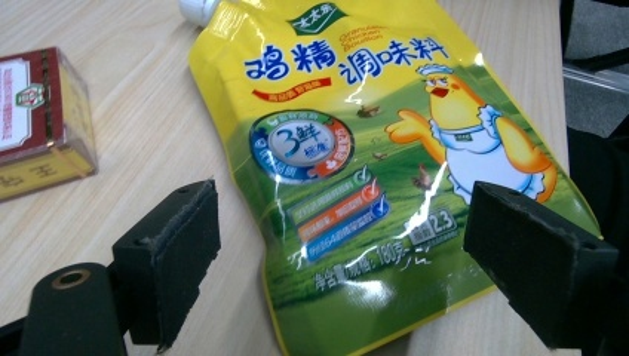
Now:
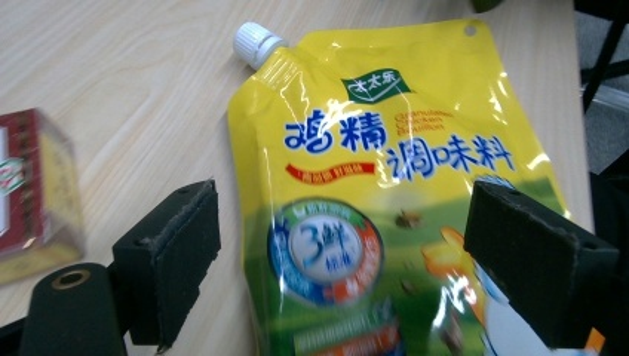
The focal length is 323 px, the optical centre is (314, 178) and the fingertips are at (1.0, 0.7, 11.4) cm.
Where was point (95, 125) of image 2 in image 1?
[107, 71]
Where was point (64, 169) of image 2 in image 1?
[79, 100]
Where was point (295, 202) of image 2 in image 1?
[268, 116]
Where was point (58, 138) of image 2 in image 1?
[74, 76]
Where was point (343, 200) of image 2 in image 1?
[309, 108]
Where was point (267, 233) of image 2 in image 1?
[248, 141]
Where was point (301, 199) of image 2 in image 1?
[272, 113]
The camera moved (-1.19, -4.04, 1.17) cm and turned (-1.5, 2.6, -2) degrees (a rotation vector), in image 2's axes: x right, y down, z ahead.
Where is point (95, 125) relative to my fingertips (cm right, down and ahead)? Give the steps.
Match in image 1: (107, 71)
Lens distortion: small
With the camera's turn undone = (107, 71) rotated by (1.5, -2.6, 2) degrees = (88, 50)
Shift in y = 50 - 125 = -75 px
Pixels from centre = 50 - 178 = -128 px
Depth = (focal length * move down - pixels from centre * move ahead) / shift = (323 * (-4.04) - (-128) * 1.17) / (-75) = (-1304.92 - (-149.76)) / (-75) = -1155.16 / (-75) = 15.4 cm
Right of the camera = (x - centre x) * depth / focal length = (95 - 314) * 15.4 / 323 = -10.4 cm
Down from the camera = (y - centre y) * depth / focal length = (125 - 178) * 15.4 / 323 = -2.5 cm
Offset = (right, down, depth) - fingertips = (-10.4, -2.5, 15.4) - (1.0, 0.7, 11.4) = (-11.4, -3.2, 4.0) cm
Between the fingers? no
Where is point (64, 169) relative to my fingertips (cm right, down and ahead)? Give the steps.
Match in image 1: (79, 100)
Lens distortion: small
With the camera's turn undone = (79, 100) rotated by (1.5, -2.6, 2) degrees = (57, 79)
Shift in y = 79 - 169 = -90 px
Pixels from centre = 79 - 178 = -99 px
Depth = (focal length * move down - pixels from centre * move ahead) / shift = (323 * (-4.04) - (-99) * 1.17) / (-90) = (-1304.92 - (-115.83)) / (-90) = -1189.09 / (-90) = 13.2 cm
Right of the camera ~ -10.4 cm
Down from the camera ~ -0.3 cm
Offset = (right, down, depth) - fingertips = (-10.4, -0.3, 13.2) - (1.0, 0.7, 11.4) = (-11.4, -1.0, 1.8) cm
Between the fingers? no
